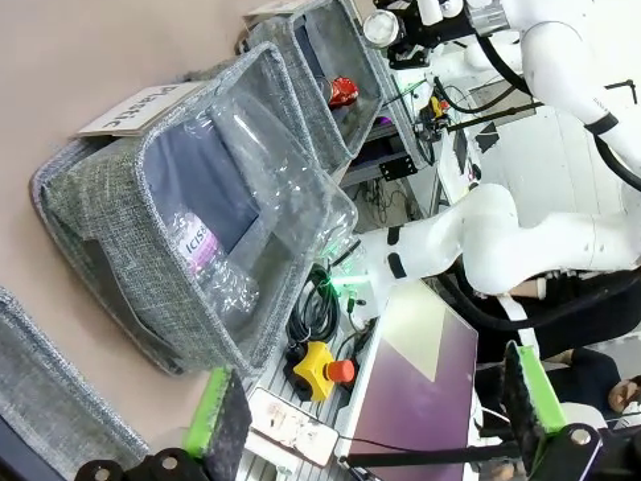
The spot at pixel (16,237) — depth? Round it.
31 cm, roughly.
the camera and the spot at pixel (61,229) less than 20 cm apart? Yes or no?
no
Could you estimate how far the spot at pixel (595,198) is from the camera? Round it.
The spot at pixel (595,198) sits about 327 cm away.
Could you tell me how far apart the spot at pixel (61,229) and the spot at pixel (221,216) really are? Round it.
Around 22 cm, point to point.
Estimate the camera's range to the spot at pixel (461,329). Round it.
It's 136 cm away.
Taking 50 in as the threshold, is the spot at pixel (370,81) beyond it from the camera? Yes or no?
no
